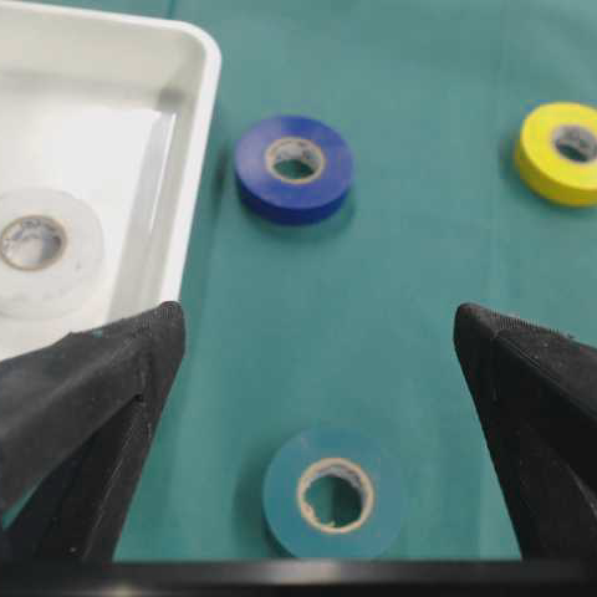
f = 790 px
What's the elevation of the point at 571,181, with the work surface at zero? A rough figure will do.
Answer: 18 millimetres.
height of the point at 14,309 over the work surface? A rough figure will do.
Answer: 15 millimetres.
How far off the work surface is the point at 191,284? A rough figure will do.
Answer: 0 millimetres.
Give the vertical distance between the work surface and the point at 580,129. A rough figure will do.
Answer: 15 millimetres.
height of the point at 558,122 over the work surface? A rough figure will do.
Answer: 16 millimetres.
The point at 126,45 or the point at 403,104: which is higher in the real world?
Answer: The point at 126,45.
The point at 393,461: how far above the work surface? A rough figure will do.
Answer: 19 millimetres.
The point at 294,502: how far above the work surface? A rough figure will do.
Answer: 17 millimetres.
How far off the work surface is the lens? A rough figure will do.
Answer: 401 millimetres.
